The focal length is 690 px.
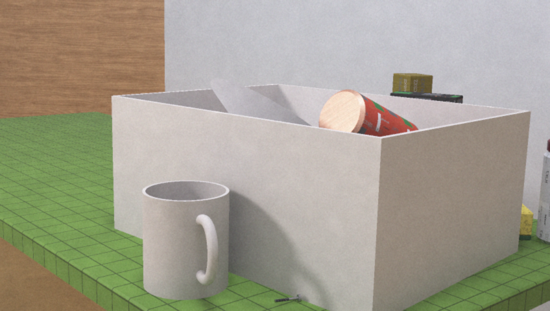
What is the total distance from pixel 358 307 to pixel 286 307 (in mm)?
71

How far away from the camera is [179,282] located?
0.66 m

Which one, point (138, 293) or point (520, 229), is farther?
point (520, 229)

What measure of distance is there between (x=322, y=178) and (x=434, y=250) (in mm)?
141

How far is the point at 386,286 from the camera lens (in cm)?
62.3

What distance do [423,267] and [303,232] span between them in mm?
123

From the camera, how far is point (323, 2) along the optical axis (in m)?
1.57

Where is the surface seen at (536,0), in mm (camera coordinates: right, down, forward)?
(447, -266, 1184)

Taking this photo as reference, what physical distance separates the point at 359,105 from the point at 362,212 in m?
0.18

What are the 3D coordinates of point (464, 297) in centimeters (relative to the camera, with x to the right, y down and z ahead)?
(18.7, 14.1, 68.5)

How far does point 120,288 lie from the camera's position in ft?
2.26

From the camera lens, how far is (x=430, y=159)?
648 mm

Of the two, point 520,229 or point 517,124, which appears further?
point 520,229

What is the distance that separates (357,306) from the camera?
2.045 ft

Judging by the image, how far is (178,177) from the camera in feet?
2.56

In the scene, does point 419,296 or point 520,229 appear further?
point 520,229

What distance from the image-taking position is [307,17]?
1.61 meters

